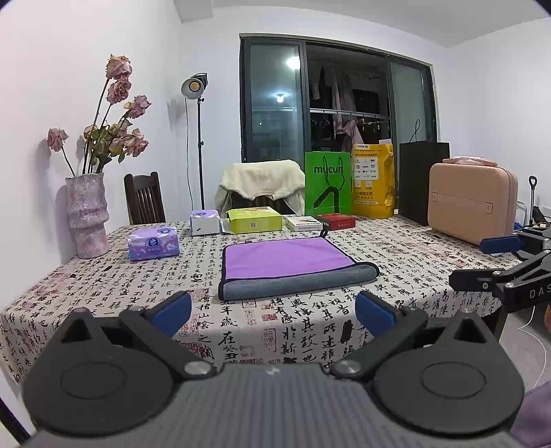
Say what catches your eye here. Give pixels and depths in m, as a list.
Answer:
- purple towel (286, 257): 0.593 m
- tablecloth-covered table (103, 286): 0.446 m
- tan case (472, 203): 0.575 m
- yellow bag (372, 186): 0.990 m
- yellow-green box (255, 219): 0.837 m
- green bag (327, 188): 0.987 m

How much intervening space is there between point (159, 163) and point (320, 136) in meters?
2.500

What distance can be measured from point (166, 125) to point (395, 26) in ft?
9.537

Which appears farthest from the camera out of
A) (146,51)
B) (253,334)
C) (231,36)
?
(231,36)

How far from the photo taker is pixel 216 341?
0.333m

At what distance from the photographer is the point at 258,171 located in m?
1.779

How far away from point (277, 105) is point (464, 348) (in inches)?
102.81

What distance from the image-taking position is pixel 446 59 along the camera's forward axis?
7.571ft

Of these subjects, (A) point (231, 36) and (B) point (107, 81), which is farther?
(A) point (231, 36)

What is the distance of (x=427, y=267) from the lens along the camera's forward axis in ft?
1.616

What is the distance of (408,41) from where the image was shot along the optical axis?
2.219m

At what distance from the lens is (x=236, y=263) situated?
1.868 ft

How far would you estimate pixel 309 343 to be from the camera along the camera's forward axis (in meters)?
0.358

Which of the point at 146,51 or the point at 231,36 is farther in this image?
the point at 231,36

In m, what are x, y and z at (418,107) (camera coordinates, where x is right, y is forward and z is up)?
(1.764, 2.525, 1.490)

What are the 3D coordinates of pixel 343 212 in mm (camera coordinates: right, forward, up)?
(284, 1024, 72)

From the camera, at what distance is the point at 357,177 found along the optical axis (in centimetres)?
100.9

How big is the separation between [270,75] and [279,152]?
2.635ft
